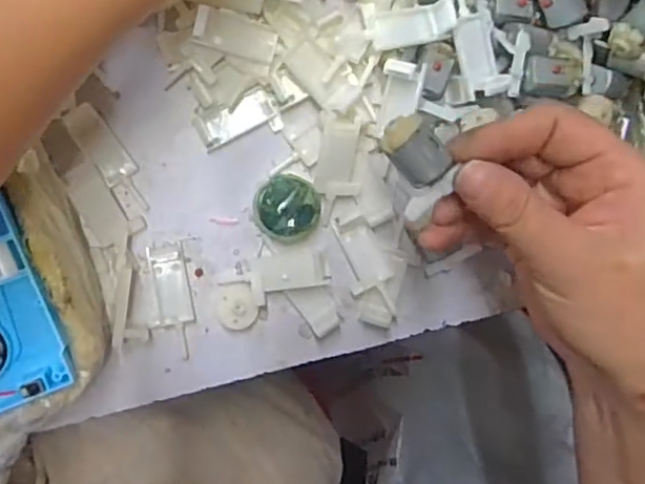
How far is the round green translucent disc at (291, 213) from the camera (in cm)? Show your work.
Endpoints: (286, 173), (286, 245)
Physical size ~ 3.7 cm
Size in pixels = 245 - 173 = 72 px
Focal length ~ 650 px
Depth = focal length * physical size / size in pixels = 650 * 3.7 / 72 = 33.4 cm
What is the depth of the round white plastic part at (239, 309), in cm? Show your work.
Endpoints: (239, 281), (239, 332)
Physical size ~ 2.7 cm
Size in pixels = 332 - 281 = 51 px
Depth = focal length * physical size / size in pixels = 650 * 2.7 / 51 = 34.4 cm
